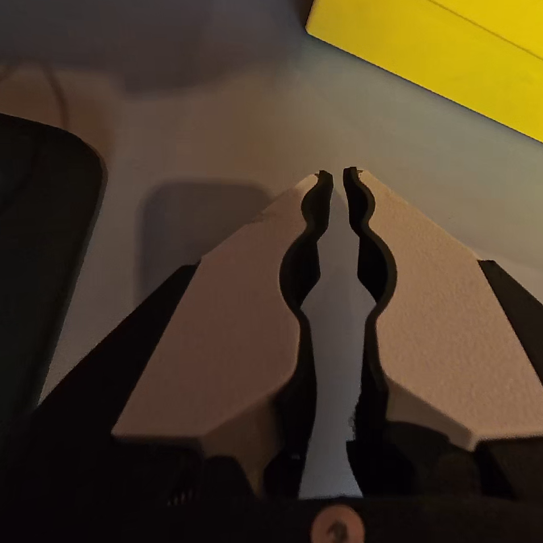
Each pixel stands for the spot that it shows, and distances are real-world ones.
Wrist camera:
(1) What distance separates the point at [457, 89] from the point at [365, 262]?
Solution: 6.0 in.
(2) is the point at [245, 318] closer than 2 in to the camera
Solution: No.
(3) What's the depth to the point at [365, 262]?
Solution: 4.1 in.
